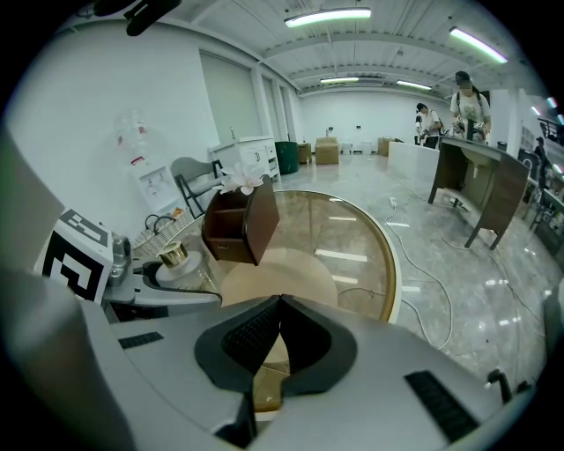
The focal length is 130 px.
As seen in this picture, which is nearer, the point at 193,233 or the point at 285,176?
the point at 193,233

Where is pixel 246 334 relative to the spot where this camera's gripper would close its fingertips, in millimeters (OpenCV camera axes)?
(-18, 20, -30)

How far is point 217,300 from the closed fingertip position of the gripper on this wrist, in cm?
8.6

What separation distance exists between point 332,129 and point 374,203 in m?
4.683

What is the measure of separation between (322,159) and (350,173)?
1.148 meters

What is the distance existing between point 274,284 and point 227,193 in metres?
0.385

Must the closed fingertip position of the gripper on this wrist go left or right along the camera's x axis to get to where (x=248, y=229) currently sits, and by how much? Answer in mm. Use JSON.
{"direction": "left", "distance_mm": 46}

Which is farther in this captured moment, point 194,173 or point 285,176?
point 285,176

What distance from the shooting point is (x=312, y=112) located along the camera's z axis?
4.001 metres

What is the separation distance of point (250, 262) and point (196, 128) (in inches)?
73.59

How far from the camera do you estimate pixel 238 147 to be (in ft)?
4.322

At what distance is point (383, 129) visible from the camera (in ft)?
11.552

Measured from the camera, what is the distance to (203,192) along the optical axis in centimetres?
104.5

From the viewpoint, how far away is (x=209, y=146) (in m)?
1.439

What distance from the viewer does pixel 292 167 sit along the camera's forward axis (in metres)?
2.652

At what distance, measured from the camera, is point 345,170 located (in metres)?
2.417

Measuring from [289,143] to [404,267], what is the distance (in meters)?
2.470

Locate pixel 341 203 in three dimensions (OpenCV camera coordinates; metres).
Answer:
(0.184, -0.079, 0.393)

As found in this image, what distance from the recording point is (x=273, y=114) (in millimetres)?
2971

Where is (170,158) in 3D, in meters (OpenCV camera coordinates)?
(-1.151, -0.714, 1.044)

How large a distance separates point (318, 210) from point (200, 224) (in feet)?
1.408

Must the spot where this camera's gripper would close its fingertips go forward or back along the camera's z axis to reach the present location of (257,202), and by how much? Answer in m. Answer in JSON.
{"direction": "forward", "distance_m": 0.123}

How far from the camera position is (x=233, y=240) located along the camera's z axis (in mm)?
208

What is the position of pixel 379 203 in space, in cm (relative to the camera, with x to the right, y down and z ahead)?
(99.3, -25.0, 118.4)

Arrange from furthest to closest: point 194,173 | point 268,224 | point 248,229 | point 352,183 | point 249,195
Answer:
point 352,183 > point 194,173 > point 268,224 > point 249,195 > point 248,229

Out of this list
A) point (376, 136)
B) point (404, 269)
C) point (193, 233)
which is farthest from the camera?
point (376, 136)
